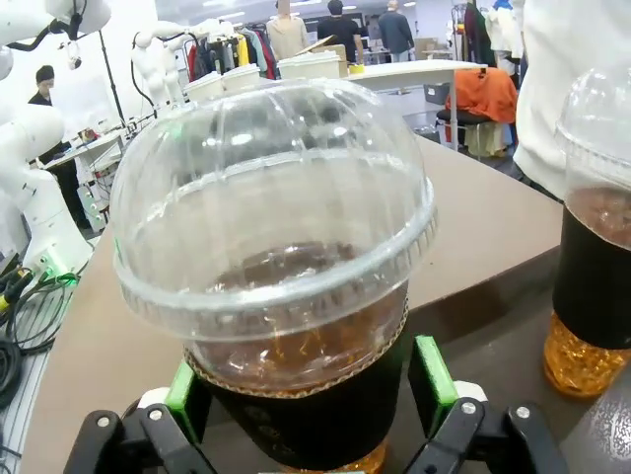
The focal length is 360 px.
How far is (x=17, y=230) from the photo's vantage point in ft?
8.729

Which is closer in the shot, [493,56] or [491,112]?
[491,112]

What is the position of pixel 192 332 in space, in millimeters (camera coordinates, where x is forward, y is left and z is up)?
(73, 27, -19)

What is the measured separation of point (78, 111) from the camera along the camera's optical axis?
1.891 m

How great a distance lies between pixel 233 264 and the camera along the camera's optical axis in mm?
81

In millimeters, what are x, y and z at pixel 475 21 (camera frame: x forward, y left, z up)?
(3442, -1951, 2753)

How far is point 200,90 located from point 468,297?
2.283ft

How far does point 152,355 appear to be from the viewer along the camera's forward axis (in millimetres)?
269

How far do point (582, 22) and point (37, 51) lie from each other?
3.251 metres

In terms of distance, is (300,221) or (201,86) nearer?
(300,221)

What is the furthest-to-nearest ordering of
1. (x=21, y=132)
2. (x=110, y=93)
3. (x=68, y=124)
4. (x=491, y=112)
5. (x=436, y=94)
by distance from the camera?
(x=436, y=94), (x=491, y=112), (x=110, y=93), (x=68, y=124), (x=21, y=132)

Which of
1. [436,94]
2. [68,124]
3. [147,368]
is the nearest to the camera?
[147,368]

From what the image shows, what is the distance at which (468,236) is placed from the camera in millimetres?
335

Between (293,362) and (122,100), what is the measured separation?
279.5 cm

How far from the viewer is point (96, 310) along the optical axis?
1.100ft

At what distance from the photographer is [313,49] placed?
1.664m

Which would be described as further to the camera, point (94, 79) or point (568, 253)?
point (94, 79)

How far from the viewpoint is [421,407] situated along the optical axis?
0.112 meters

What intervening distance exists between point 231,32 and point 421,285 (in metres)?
2.831

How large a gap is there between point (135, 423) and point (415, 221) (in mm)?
96

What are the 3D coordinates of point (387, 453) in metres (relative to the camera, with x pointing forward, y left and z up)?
(0.170, -0.039, -0.113)

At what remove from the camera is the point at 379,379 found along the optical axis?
0.097 m
